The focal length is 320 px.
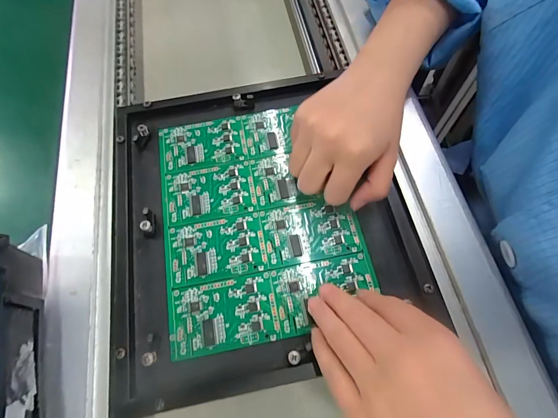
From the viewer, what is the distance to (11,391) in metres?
0.16

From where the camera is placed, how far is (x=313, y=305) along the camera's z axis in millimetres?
225

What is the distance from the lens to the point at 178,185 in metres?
0.28

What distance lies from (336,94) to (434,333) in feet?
0.55

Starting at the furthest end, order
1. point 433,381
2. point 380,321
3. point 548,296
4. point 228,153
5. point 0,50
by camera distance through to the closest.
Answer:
1. point 0,50
2. point 228,153
3. point 548,296
4. point 380,321
5. point 433,381

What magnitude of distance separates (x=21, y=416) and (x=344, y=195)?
228 millimetres

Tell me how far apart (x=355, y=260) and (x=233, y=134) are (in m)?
0.16

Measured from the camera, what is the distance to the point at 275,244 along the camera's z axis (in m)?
0.25

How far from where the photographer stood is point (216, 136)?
29.5 cm

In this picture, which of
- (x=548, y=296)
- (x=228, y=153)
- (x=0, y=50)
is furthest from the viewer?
(x=0, y=50)

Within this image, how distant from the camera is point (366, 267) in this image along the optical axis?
24.3 cm

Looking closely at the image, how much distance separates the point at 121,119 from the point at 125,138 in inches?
1.05

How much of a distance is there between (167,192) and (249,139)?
0.286ft

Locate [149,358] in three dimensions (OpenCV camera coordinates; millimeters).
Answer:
(-87, 100, 212)

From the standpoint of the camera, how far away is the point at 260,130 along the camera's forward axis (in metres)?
0.30

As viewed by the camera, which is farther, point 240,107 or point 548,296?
point 240,107

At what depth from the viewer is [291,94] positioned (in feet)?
1.03

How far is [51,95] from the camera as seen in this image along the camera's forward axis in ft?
2.25

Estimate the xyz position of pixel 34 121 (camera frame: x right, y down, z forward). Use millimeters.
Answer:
(-538, -192, 698)

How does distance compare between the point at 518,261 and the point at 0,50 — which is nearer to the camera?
the point at 518,261

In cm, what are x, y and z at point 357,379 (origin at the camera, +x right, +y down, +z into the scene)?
(4.0, 8.6, 16.0)

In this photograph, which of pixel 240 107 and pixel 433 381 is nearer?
pixel 433 381

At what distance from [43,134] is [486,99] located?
846 millimetres
